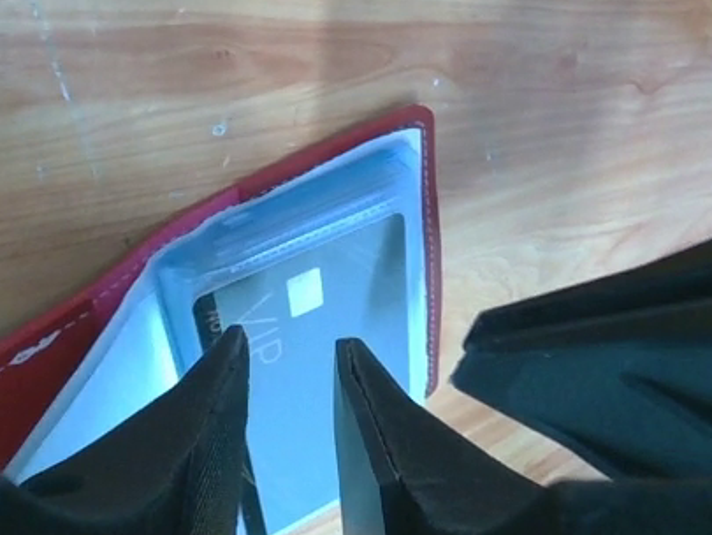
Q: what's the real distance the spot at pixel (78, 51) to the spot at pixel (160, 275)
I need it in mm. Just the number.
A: 48
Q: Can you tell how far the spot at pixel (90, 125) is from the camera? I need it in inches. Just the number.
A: 5
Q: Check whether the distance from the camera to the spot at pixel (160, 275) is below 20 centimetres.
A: yes
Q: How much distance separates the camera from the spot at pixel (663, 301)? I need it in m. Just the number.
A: 0.17
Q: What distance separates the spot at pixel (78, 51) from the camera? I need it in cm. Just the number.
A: 13
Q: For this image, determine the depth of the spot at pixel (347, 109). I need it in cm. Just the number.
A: 18
